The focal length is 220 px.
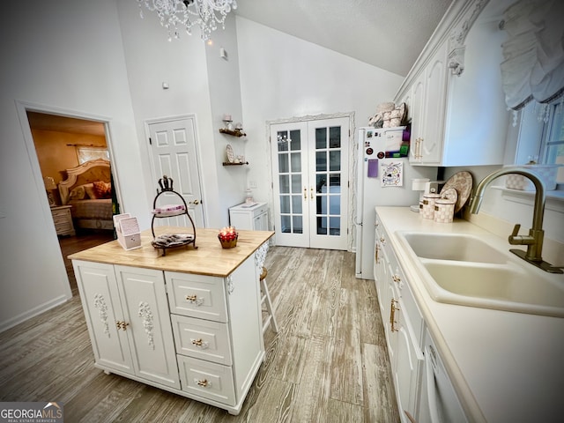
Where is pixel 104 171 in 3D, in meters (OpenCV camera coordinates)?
(-4.97, -1.12, 6.05)

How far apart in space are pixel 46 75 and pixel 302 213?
351cm

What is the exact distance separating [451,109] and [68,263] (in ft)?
16.3

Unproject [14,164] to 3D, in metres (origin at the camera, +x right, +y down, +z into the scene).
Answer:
(-2.54, -0.45, 2.05)

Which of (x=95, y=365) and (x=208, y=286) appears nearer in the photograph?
(x=208, y=286)

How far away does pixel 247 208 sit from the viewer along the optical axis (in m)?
3.27

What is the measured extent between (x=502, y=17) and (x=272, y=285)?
2.67 meters

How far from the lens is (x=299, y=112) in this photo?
339cm

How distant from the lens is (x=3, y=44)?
2.00m

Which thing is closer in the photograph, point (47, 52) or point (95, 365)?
point (95, 365)

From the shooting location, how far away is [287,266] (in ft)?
10.1

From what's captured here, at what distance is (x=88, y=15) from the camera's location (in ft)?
8.67

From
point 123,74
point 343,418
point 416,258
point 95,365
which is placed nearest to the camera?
point 416,258

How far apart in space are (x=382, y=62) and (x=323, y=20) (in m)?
0.90

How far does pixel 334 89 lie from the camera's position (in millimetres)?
3184

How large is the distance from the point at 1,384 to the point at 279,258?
2693 millimetres

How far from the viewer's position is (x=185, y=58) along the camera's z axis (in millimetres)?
2830

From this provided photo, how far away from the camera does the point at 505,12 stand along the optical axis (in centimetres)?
102

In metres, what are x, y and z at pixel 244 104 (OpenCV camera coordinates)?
(-0.63, -1.79, 3.61)

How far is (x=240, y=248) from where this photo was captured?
132cm

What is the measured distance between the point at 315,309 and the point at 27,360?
2.34 metres

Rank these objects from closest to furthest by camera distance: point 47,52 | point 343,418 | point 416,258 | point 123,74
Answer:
point 416,258 < point 343,418 < point 47,52 < point 123,74

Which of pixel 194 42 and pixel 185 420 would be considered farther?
pixel 194 42
